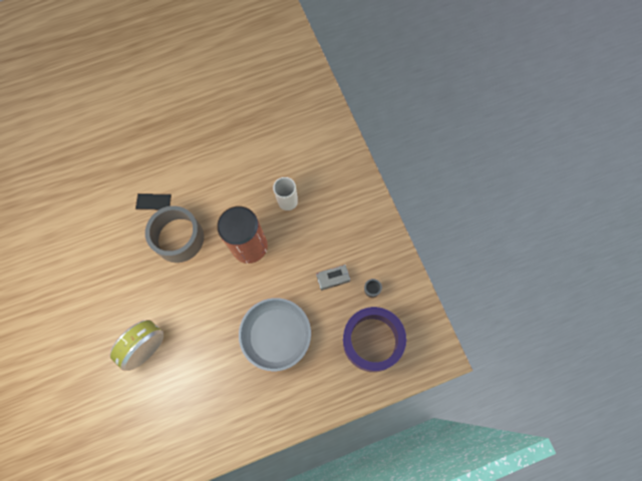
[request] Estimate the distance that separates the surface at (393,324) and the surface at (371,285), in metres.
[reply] 0.09 metres
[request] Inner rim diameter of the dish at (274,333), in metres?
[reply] 0.11 metres
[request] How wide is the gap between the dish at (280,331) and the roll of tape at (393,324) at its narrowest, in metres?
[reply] 0.05 metres
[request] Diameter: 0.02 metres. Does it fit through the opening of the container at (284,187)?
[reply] yes
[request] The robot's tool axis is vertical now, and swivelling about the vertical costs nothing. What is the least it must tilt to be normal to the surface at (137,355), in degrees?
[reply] 89°
